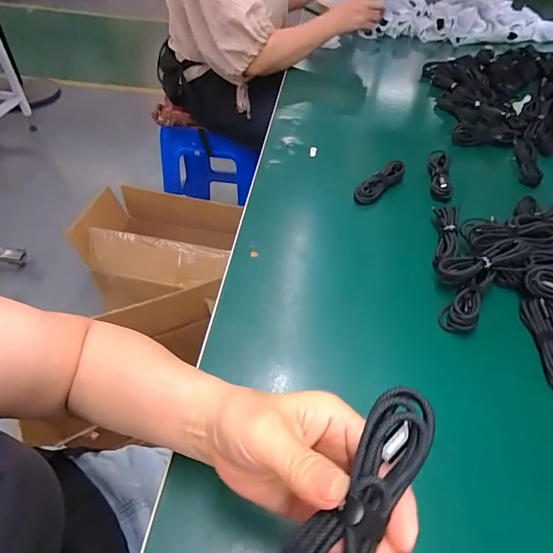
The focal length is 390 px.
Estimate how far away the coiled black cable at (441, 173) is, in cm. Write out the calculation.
Edge pixels: (437, 150), (442, 203)
Physical size ~ 8.2 cm
Size in the image = sqrt((442 - 437)**2 + (203 - 150)**2) = 53 px
Distance = focal length * physical size / size in the image = 390 * 8.2 / 53 = 60.3 cm
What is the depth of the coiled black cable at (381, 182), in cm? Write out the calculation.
Edge pixels: (355, 202), (403, 164)
Physical size ~ 9.2 cm
Size in the image = sqrt((403 - 355)**2 + (202 - 164)**2) = 61 px
Distance = focal length * physical size / size in the image = 390 * 9.2 / 61 = 58.8 cm
